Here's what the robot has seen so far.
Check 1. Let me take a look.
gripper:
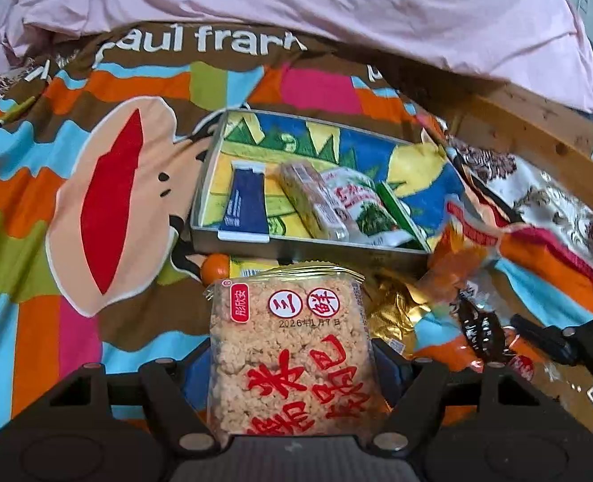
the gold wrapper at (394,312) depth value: 26.6 cm
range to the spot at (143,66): 41.5 cm
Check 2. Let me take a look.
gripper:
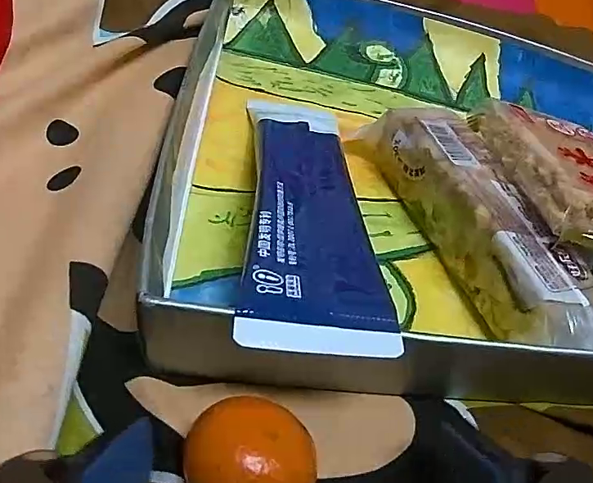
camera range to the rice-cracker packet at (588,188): 20.1 cm
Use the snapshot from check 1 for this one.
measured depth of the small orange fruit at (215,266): 25.7 cm
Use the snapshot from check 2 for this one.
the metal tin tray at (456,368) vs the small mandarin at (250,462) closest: The small mandarin
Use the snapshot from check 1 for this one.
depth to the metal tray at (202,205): 32.4 cm
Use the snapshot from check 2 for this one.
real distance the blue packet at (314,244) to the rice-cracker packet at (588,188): 10.4 cm
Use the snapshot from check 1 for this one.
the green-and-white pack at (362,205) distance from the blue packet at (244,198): 12.7 cm
